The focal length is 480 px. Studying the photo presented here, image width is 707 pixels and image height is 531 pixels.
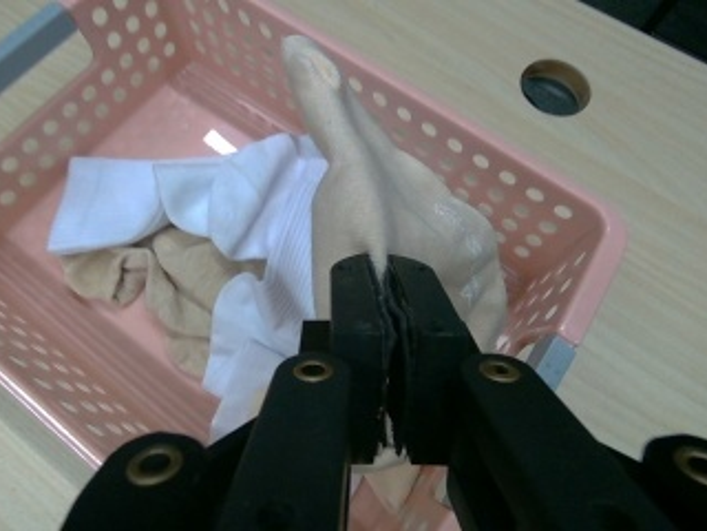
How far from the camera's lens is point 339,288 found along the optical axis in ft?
0.309

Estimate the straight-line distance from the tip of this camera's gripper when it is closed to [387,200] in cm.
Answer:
3.9

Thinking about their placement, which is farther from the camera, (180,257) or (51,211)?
(51,211)

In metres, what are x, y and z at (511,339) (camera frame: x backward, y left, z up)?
(-0.236, -0.077, -0.036)

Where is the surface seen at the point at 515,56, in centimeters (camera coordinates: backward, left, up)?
(-34.8, -11.6, 15.0)

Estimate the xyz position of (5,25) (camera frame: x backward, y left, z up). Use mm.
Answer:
(-336, 253, 174)

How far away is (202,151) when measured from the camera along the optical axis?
1.003 feet

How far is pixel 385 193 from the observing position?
14.1 cm

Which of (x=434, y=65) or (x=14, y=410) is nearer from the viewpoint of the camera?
(x=14, y=410)

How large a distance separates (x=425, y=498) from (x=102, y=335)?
0.188 m

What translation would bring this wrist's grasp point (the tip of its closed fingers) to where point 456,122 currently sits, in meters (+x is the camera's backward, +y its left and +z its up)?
(-0.114, -0.043, 0.073)

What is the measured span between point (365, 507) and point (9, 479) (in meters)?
0.182

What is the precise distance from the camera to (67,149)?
280 mm

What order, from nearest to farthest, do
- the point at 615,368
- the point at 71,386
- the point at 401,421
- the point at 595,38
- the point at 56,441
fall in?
the point at 401,421 → the point at 71,386 → the point at 56,441 → the point at 615,368 → the point at 595,38

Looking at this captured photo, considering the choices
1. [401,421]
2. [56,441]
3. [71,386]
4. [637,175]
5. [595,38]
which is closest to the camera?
[401,421]

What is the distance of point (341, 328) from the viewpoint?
0.080m

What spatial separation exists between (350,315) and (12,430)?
0.252 m

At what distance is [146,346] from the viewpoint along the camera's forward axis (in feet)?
0.852

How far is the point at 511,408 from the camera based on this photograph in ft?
0.209

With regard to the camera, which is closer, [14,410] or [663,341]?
[14,410]

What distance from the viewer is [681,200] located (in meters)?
0.315

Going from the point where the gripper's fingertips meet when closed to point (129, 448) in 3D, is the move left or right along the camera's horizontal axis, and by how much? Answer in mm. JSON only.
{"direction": "left", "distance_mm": 32}

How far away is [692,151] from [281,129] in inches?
10.82

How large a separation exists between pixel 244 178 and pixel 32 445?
179 mm

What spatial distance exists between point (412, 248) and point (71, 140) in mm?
240

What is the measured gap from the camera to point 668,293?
294mm

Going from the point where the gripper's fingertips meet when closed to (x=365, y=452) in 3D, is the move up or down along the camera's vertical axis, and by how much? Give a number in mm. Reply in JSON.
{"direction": "down", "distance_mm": 25}
